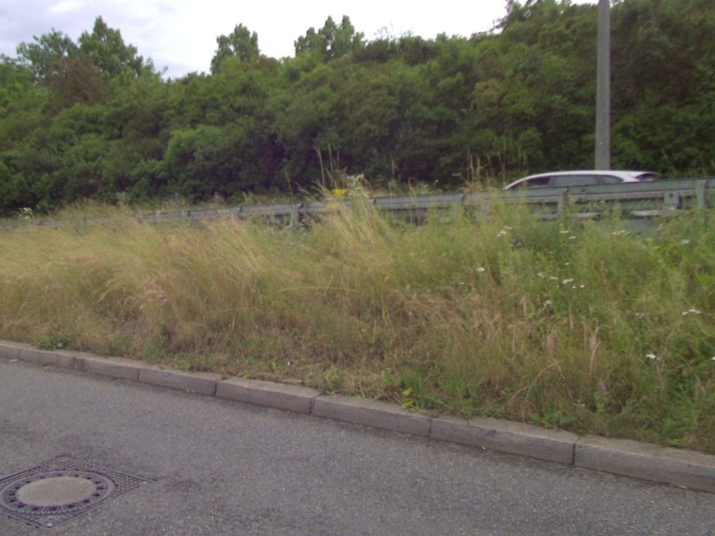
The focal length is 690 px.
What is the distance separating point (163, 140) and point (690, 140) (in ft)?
69.6

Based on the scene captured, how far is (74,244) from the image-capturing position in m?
10.4

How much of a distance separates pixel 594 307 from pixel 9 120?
150 ft

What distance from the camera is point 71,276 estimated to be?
29.1 feet

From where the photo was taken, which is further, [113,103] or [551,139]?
[113,103]

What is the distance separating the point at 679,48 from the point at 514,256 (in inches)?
718

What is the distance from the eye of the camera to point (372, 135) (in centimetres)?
2545

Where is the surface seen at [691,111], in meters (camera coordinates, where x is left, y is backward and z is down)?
(-9.22, -21.44, -4.33)

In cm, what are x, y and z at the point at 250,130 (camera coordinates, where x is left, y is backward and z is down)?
(440, -2803, -548)

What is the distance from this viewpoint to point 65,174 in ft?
106

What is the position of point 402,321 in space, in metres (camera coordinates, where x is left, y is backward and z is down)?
(-0.39, -6.68, 0.48)

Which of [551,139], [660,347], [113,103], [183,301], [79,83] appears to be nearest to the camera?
[660,347]

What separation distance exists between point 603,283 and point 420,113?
1887 centimetres

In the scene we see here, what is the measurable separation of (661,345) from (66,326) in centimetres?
609

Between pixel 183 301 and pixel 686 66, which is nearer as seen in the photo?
pixel 183 301

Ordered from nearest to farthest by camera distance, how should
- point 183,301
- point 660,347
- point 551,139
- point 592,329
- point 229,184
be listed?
point 660,347
point 592,329
point 183,301
point 551,139
point 229,184

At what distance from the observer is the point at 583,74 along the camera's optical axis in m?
23.5

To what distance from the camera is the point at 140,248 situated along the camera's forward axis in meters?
9.58

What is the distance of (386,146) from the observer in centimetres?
2627

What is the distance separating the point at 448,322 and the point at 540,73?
1935 cm

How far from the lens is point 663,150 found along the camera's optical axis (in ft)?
72.9

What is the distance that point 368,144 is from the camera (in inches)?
1021

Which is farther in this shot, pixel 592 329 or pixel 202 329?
pixel 202 329
